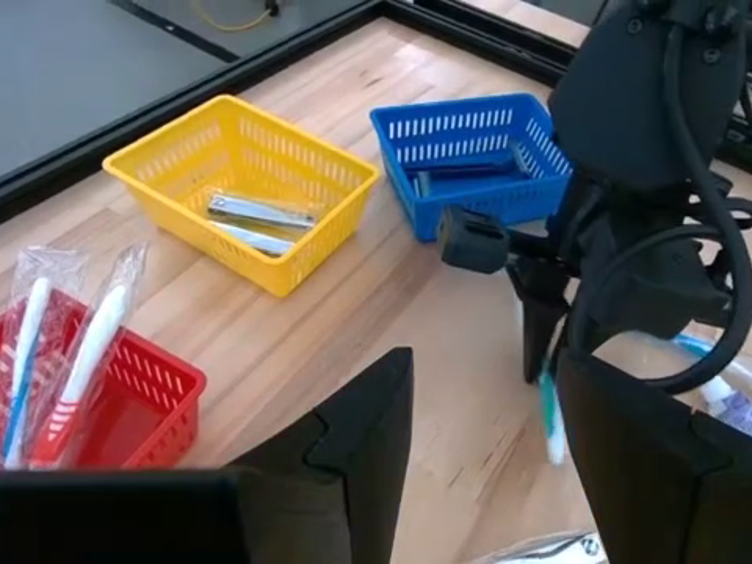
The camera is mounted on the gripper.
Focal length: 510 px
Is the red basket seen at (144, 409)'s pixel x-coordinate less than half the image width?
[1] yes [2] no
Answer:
[1]
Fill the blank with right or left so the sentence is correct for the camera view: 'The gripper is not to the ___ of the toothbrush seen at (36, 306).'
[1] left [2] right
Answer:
[1]
